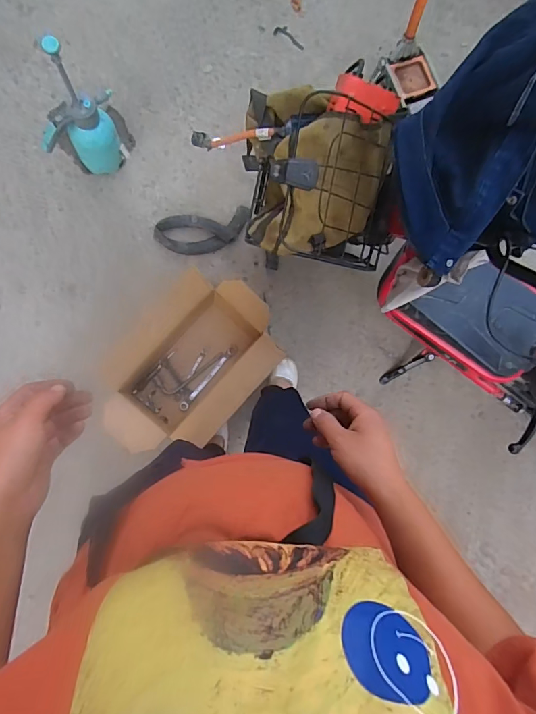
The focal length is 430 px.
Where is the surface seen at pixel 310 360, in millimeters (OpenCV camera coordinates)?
(145, 10, 1449)

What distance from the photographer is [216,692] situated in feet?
0.65

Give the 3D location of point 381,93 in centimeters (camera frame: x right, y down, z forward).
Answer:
(19.1, -44.6, 72.4)

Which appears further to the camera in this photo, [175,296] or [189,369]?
[189,369]

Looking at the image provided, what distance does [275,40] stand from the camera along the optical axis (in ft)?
4.67

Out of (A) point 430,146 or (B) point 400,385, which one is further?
(B) point 400,385

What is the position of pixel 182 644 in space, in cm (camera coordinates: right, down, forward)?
(-4.3, 14.5, 21.6)

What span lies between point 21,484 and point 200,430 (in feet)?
2.60

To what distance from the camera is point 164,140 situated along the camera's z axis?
138.1 centimetres

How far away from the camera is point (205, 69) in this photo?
137.4 centimetres

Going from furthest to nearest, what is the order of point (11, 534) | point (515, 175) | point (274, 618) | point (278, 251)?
point (278, 251), point (515, 175), point (11, 534), point (274, 618)

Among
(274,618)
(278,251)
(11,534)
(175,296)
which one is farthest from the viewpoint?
(175,296)

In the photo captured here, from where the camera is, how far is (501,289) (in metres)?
1.17

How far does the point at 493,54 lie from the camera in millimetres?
511

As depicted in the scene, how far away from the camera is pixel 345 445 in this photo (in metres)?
0.44

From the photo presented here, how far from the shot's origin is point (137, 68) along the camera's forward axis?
1344 millimetres

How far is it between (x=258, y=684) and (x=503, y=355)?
4.158 feet

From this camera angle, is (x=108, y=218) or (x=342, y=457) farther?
(x=108, y=218)

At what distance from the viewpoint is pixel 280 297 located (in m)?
1.44

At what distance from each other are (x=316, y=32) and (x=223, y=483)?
1.62 metres

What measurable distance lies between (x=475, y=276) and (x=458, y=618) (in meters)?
0.97

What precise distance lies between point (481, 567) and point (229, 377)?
1216 millimetres

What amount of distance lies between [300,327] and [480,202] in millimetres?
906
